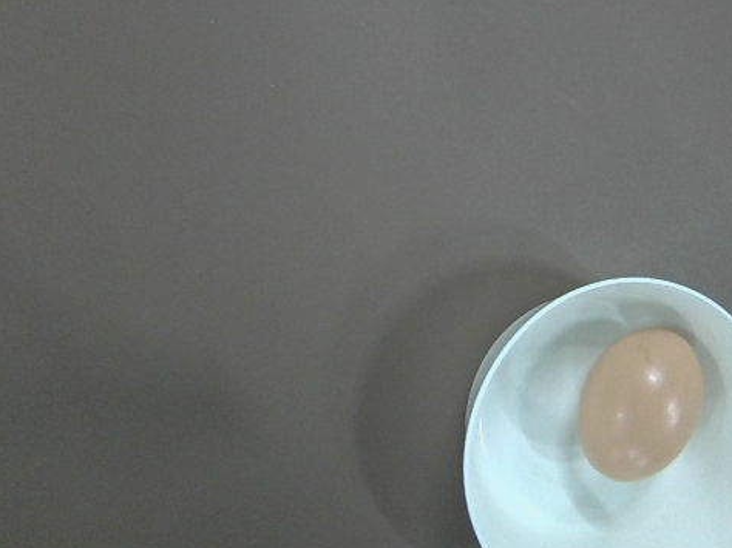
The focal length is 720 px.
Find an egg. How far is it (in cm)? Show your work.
Location: (643, 391)
Opposite edges: (641, 331), (641, 479)
Size in pixels = 479 - 331 = 148 px
True size ≈ 5.3 cm
Depth = focal length · true size / size in pixels = 720 · 5.3 / 148 = 25.8 cm
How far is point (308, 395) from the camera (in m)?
0.27
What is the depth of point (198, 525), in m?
0.26
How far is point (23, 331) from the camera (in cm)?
24.6
